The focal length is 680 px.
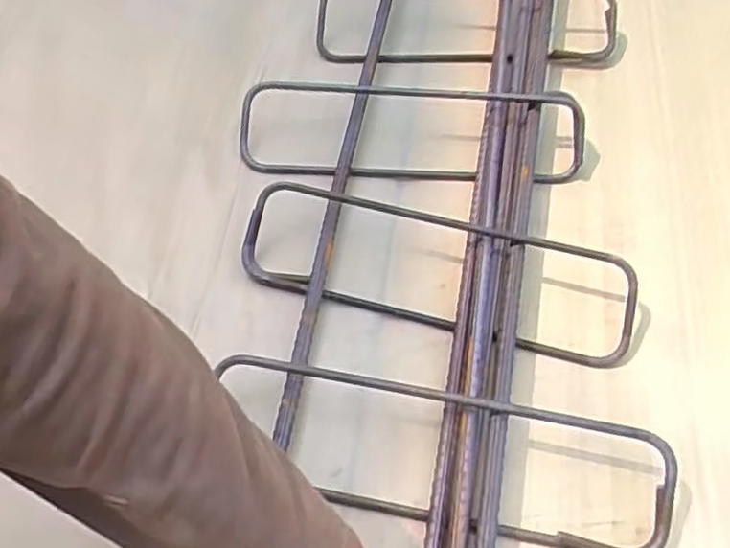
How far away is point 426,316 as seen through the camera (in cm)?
52.4

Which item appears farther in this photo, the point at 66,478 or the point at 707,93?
the point at 707,93

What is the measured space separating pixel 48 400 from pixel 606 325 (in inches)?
16.34

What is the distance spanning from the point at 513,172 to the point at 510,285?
0.13 m

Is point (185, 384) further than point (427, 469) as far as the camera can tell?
No

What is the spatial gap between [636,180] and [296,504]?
1.561ft

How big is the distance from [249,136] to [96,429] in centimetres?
41.7

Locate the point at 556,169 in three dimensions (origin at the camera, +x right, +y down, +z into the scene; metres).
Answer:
(0.173, -0.095, 0.614)

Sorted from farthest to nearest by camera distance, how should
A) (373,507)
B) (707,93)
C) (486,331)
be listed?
(707,93) → (486,331) → (373,507)

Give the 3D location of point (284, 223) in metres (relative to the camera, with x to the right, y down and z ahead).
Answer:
(-0.066, -0.041, 0.552)

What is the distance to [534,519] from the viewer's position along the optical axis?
436 mm

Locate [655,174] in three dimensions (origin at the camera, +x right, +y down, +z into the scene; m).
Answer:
(0.277, -0.094, 0.648)

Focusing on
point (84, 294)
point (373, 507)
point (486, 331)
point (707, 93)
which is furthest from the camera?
point (707, 93)

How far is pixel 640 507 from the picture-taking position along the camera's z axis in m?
0.44

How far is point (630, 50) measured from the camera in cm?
73.2

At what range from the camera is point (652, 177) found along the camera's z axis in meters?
0.64

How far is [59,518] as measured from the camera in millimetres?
457

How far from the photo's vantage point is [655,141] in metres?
0.68

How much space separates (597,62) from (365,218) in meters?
0.35

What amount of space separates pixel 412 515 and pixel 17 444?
256mm

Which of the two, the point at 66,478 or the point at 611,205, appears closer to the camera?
the point at 66,478

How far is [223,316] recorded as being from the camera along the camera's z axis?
546mm

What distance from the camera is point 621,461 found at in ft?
1.50
